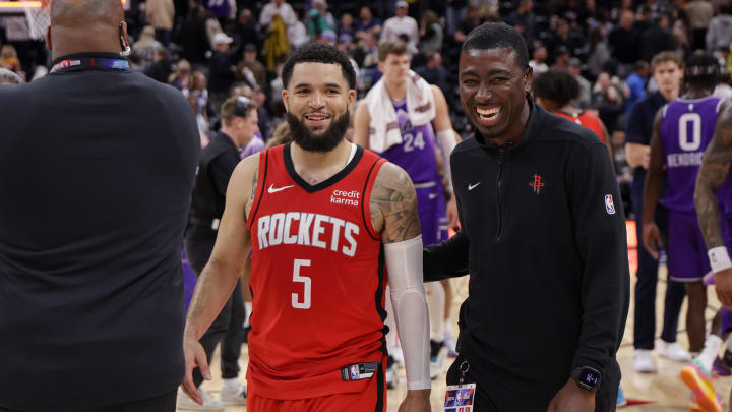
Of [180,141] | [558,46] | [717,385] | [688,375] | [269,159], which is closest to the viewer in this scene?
[180,141]

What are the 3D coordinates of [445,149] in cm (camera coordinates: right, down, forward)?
(61, -44, 652)

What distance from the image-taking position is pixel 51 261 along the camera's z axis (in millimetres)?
2285

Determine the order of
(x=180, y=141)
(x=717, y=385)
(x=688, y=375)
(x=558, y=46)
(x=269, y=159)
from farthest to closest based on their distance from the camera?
(x=558, y=46)
(x=717, y=385)
(x=688, y=375)
(x=269, y=159)
(x=180, y=141)

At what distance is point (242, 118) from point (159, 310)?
12.2ft

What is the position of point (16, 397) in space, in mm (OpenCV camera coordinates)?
(-937, 513, 2275)

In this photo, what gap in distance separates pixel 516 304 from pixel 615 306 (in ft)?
1.04

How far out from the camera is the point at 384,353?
3.10 metres

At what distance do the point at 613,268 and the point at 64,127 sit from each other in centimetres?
165

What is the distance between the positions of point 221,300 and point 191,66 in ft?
46.7

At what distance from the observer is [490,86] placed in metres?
2.76

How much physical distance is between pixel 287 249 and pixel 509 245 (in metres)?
0.78

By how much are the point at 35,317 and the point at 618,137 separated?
42.1ft

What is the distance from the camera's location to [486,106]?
2762mm

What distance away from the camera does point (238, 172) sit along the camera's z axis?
10.4 feet

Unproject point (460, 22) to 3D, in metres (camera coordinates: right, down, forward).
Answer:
(2.02, -3.94, 18.23)

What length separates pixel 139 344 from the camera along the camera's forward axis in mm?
2361

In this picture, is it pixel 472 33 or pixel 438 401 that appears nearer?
pixel 472 33

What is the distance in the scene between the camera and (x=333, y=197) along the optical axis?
302 cm

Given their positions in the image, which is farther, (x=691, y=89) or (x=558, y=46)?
(x=558, y=46)

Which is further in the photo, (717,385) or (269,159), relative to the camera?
(717,385)

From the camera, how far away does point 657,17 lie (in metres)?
18.9

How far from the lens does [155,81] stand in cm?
246
